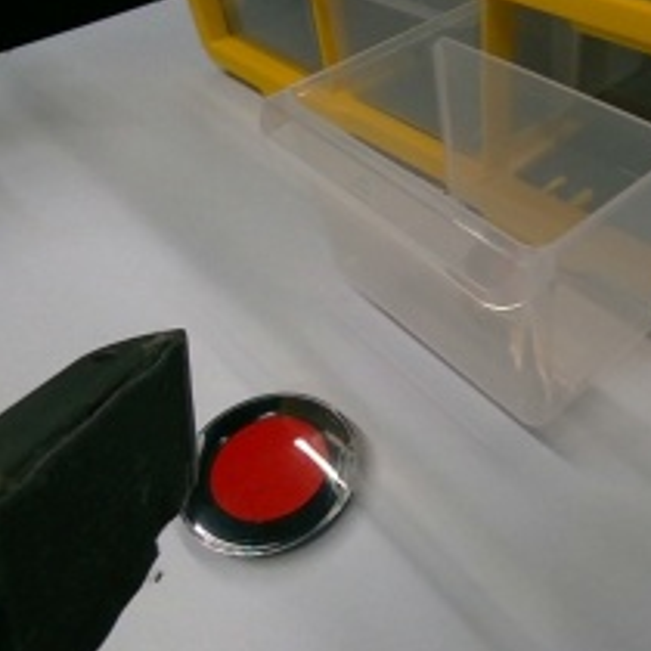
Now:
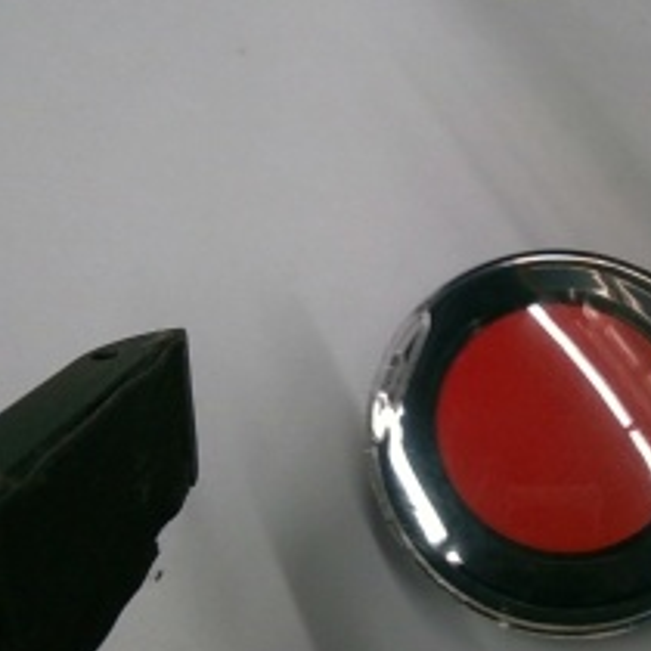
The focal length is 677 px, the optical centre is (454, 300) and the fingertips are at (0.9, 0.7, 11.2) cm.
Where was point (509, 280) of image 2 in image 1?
[240, 413]
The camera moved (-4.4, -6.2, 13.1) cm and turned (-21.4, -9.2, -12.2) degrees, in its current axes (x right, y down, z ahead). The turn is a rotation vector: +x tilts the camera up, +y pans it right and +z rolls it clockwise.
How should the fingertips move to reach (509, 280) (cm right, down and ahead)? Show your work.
Same point in image 1: (240, 413)
Lens distortion: small
With the camera's turn undone = (240, 413) rotated by (21.4, 9.2, 12.2) degrees = (361, 123)
Disparity in y = 123 - 280 = -157 px
Pixels from centre = 123 - 300 = -177 px
Depth = (focal length * move down - pixels from centre * move ahead) / disparity = (677 * (-6.2) - (-177) * 13.1) / (-157) = (-4197.4 - (-2318.7)) / (-157) = -1878.7 / (-157) = 12.0 cm
Right of the camera = (x - centre x) * depth / focal length = (509 - 454) * 12.0 / 677 = 1.0 cm
Down from the camera = (y - centre y) * depth / focal length = (280 - 300) * 12.0 / 677 = -0.4 cm
Offset = (right, down, depth) - fingertips = (1.0, -0.4, 12.0) - (0.9, 0.7, 11.2) = (0.1, -1.1, 0.8) cm
Between the fingers? maybe
